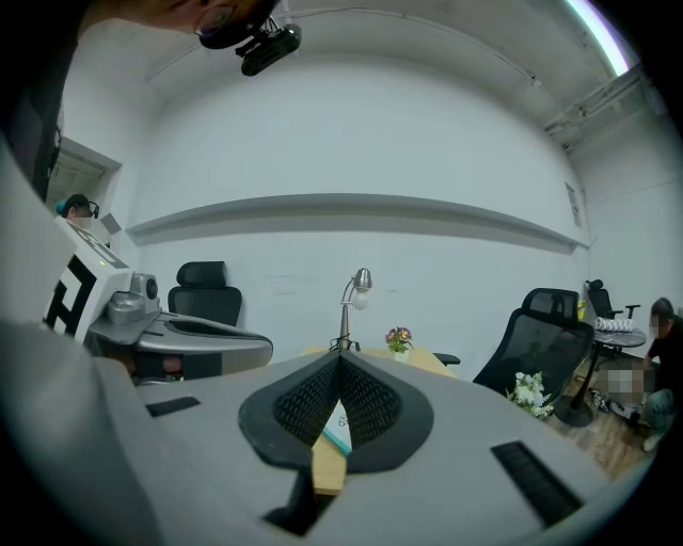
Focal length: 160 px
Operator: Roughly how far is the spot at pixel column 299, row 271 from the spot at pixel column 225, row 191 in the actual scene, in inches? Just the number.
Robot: 24.8
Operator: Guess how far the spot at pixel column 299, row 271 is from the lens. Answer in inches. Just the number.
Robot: 35.6
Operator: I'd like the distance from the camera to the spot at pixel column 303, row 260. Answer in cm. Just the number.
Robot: 90.4
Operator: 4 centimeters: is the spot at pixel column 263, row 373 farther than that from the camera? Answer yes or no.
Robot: Yes
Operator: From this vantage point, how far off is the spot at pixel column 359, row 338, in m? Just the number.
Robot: 0.910
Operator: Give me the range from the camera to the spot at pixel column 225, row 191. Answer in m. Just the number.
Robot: 0.736
